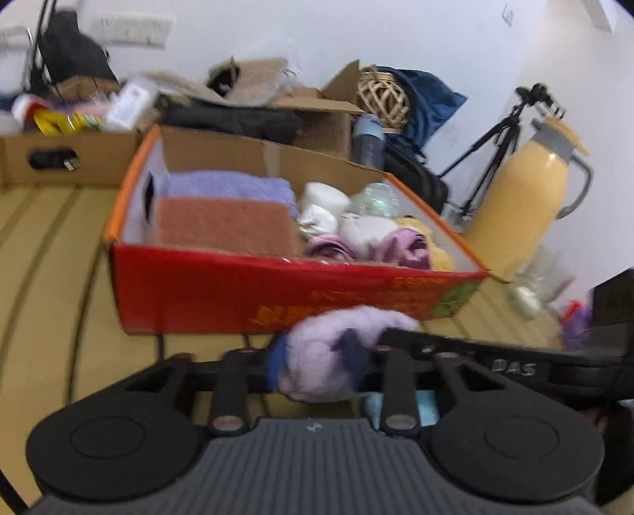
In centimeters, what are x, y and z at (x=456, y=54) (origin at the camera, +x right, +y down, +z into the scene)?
(54.6, -81.7, 83.6)

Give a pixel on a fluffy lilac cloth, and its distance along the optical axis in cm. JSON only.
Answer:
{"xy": [329, 349], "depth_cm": 14.6}

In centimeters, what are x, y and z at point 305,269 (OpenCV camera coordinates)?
(-0.6, 0.3, 16.7)

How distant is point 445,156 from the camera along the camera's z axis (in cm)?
115.2

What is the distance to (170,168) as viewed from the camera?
11.87 inches

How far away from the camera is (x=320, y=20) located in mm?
661

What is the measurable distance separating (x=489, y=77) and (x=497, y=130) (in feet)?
1.23

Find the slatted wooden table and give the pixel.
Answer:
(52, 254)

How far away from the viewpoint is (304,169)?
370 millimetres

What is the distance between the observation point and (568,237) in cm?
129.9

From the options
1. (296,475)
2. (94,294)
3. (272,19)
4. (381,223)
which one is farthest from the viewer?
(272,19)

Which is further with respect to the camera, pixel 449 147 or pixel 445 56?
pixel 449 147

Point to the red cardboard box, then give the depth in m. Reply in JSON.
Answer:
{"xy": [277, 293], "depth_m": 0.174}

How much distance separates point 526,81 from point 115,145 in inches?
63.26

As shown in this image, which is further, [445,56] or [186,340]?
[445,56]

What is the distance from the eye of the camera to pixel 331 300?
0.20m

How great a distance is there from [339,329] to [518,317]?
0.39 meters

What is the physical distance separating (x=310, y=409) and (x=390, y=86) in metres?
0.86

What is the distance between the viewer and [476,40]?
0.80m

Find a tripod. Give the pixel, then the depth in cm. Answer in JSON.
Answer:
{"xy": [499, 143], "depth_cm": 87.4}

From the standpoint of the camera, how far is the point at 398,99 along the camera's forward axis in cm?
74.4

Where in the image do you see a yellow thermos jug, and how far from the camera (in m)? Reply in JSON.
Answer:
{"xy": [527, 198], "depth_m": 0.387}
